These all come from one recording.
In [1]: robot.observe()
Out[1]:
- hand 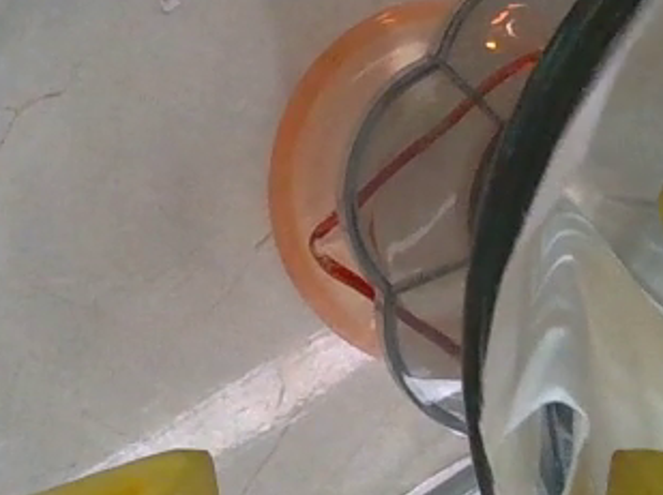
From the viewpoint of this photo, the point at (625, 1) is 0.080 m away.
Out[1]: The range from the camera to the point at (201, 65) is 0.226 m.
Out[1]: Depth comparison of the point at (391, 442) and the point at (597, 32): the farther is the point at (391, 442).
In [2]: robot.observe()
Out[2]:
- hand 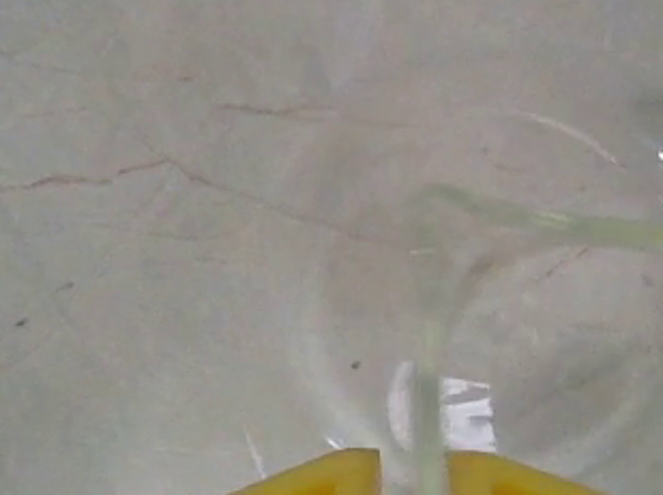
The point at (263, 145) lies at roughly 0.177 m from the camera.
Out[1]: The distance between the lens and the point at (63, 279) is 0.229 m.
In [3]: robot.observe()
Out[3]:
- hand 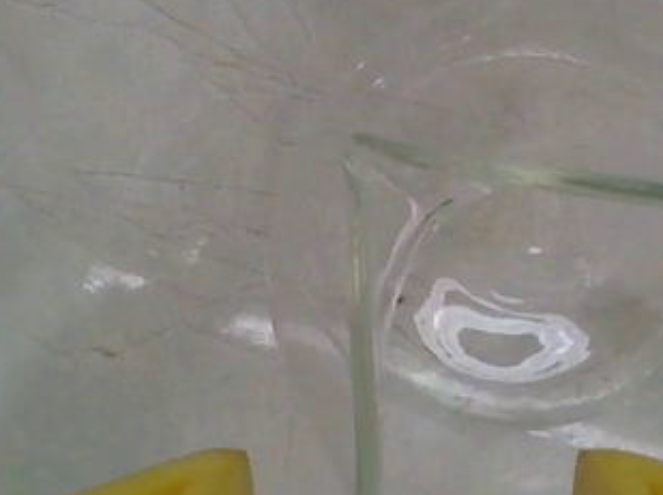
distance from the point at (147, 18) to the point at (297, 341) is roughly 0.081 m
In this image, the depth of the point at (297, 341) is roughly 0.202 m.
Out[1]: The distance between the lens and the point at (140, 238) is 0.231 m.
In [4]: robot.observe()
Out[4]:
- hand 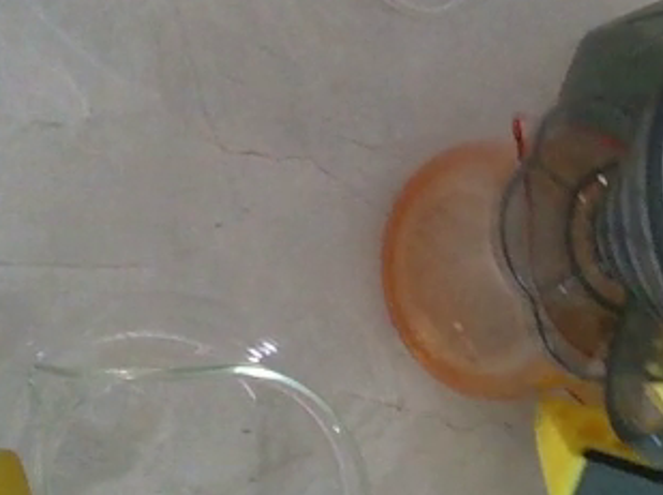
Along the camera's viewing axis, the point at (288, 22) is 0.330 m out.
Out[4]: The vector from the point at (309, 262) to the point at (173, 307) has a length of 0.054 m.
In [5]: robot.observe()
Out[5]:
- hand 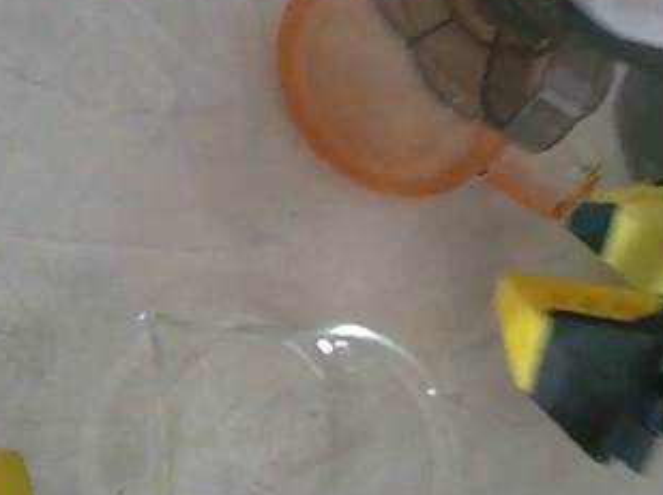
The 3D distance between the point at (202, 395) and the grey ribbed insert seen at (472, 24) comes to 0.158 m.
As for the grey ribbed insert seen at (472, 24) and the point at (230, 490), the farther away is the point at (230, 490).
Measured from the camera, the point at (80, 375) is 0.291 m away.
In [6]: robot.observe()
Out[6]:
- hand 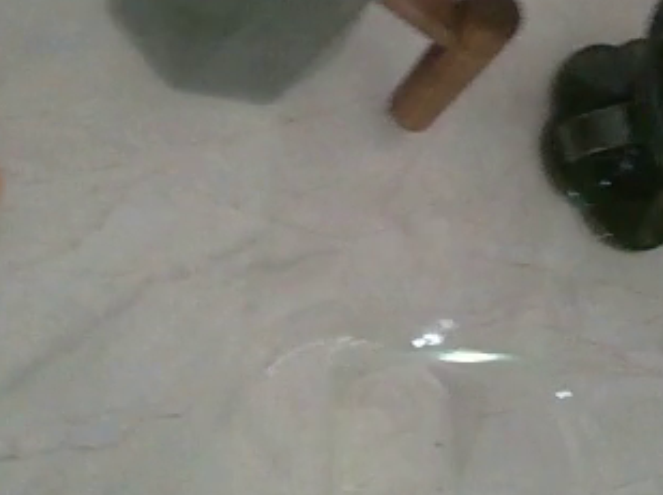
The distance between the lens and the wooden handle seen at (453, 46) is 0.259 m.
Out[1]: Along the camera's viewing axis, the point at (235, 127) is 0.231 m out.
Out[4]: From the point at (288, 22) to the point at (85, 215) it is 0.108 m.
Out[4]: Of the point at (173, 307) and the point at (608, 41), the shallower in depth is the point at (173, 307).
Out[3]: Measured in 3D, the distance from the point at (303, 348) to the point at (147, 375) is 0.038 m.
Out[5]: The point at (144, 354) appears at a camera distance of 0.299 m.
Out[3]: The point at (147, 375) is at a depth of 0.206 m.
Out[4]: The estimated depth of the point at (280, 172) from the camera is 0.323 m.
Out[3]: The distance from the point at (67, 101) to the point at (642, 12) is 0.128 m.
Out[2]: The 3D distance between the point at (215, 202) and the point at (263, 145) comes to 0.016 m.
